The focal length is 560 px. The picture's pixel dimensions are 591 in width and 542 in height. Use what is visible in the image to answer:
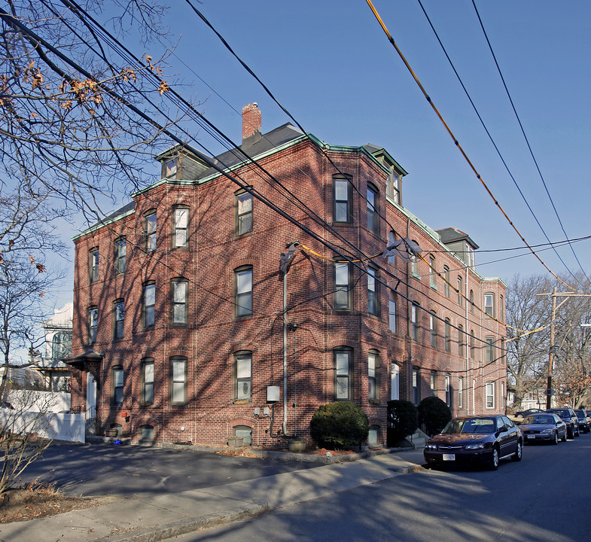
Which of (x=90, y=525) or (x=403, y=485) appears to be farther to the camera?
(x=403, y=485)

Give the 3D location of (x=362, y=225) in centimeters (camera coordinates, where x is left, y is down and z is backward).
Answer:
(-246, -167, -2067)

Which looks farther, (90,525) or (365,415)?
(365,415)

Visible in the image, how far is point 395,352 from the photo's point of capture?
23359mm

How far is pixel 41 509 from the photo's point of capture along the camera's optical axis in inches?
333

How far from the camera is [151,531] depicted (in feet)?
25.3

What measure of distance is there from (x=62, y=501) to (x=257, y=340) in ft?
38.0

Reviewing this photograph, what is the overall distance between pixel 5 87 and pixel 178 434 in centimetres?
1673

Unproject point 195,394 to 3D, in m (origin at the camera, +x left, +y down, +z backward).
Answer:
(3.93, 4.83, -22.09)

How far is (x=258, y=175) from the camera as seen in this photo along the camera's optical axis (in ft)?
64.6

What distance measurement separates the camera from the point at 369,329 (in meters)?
20.4

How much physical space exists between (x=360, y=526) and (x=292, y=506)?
6.93 feet

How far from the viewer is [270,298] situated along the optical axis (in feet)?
66.6

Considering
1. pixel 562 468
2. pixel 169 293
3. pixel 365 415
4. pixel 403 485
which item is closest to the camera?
pixel 403 485

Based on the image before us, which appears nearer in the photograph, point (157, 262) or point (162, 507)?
point (162, 507)

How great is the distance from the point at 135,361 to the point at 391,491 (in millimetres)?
15006

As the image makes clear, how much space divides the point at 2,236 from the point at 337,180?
42.7 feet

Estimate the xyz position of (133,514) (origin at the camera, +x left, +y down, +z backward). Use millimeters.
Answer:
(2524, 3798, -8773)

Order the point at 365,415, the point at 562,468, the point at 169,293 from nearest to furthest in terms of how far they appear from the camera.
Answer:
1. the point at 562,468
2. the point at 365,415
3. the point at 169,293

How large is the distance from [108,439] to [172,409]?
11.7 feet

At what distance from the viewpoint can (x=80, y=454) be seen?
58.0ft

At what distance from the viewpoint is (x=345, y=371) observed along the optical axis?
64.4 ft

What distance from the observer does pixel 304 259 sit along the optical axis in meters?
19.4
